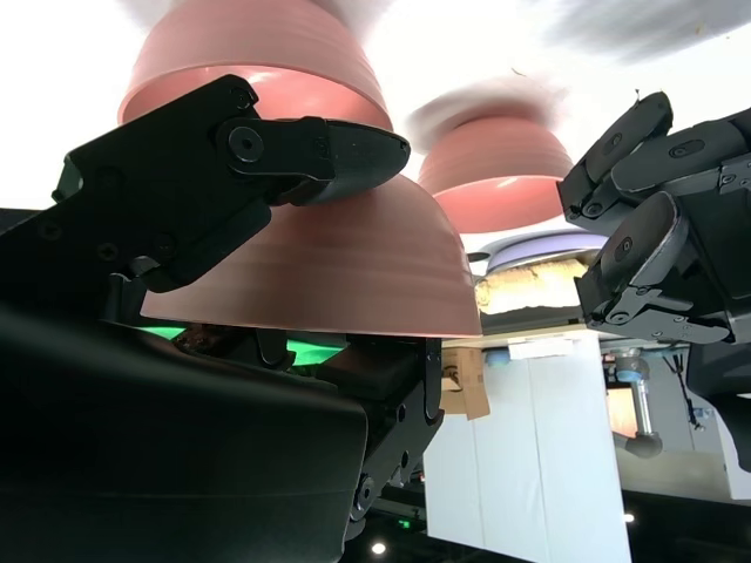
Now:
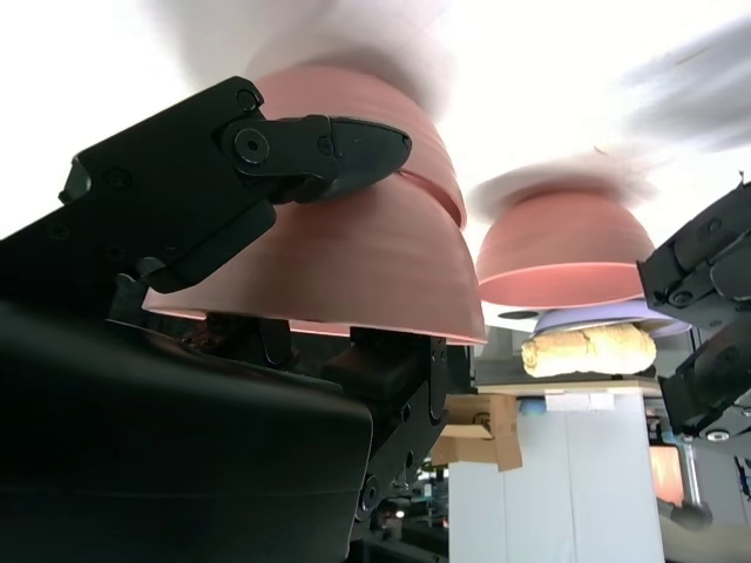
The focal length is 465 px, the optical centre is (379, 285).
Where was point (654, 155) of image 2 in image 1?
[567, 75]
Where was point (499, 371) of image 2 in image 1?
hidden
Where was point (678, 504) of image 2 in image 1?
[632, 436]
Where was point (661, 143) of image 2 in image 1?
[571, 62]
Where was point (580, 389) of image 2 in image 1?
[539, 336]
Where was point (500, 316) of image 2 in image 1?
hidden
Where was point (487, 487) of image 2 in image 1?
[458, 437]
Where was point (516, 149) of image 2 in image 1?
[442, 73]
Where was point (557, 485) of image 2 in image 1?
[523, 428]
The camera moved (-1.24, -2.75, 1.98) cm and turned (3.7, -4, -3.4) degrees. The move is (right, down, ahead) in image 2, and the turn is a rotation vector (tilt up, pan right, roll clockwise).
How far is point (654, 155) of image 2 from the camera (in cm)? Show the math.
In image 1: (567, 75)
Lens distortion: small
With the camera's turn undone = (567, 75) rotated by (-3.7, 4, 3.4) degrees = (612, 117)
Parallax in x = 612 − 654 = -42 px
Pixels from centre = 612 − 379 = 233 px
Depth = (focal length × move right − pixels from centre × move ahead) ÷ parallax = (465 × (-1.24) − 233 × 1.98) ÷ (-42) = (-576.6 − 461.34) ÷ (-42) = -1037.94 ÷ (-42) = 24.7 cm
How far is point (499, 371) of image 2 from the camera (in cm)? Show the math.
In image 1: hidden, so can't triangulate
Estimated depth ≈ 174.9 cm
